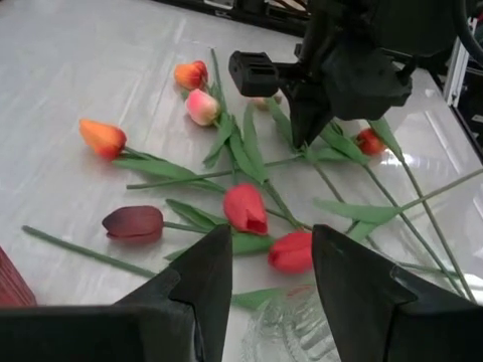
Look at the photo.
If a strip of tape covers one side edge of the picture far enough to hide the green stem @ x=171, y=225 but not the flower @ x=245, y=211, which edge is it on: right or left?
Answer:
left
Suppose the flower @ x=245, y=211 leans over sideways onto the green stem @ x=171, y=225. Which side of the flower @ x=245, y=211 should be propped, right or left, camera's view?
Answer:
left
